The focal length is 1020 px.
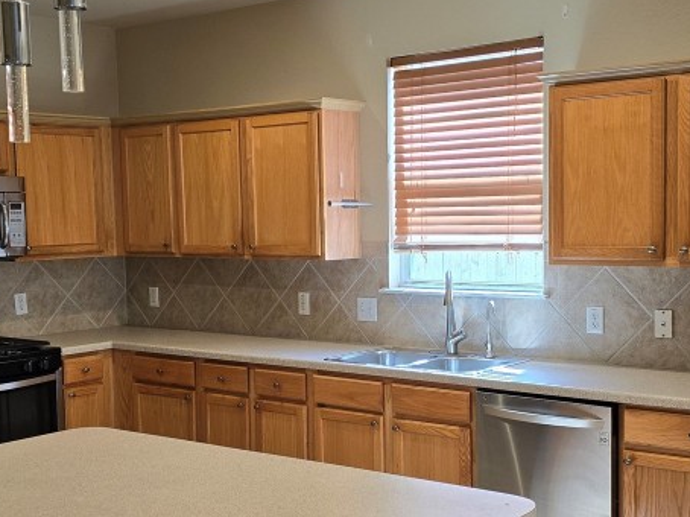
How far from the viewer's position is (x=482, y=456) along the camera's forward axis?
13.3 feet

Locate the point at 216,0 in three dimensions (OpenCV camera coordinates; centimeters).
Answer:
(-65, -131, 529)

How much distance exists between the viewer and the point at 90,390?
5.22m

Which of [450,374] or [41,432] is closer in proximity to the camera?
[450,374]

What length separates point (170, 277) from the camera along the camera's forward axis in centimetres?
596

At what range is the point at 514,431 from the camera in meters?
3.94

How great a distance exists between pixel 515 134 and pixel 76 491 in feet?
9.07

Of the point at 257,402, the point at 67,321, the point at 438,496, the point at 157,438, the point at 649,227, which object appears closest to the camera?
the point at 438,496

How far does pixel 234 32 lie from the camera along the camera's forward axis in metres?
5.50

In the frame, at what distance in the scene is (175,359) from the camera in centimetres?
515

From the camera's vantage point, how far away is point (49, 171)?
540 centimetres

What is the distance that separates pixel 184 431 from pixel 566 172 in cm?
235

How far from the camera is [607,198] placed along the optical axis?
3898 millimetres

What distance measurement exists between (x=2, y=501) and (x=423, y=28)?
10.2ft

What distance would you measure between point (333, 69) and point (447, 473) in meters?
2.11

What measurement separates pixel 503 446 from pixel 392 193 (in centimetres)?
150

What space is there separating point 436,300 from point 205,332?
1.58 metres

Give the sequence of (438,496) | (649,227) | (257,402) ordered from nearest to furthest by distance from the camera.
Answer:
1. (438,496)
2. (649,227)
3. (257,402)

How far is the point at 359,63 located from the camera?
16.5 ft

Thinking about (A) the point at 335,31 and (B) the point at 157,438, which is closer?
(B) the point at 157,438

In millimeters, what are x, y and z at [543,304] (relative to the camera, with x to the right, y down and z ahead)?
(873, 206, 4474)

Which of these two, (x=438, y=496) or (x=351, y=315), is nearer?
(x=438, y=496)

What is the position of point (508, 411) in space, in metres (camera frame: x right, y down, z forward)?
(0.64, 0.60, 3.95)
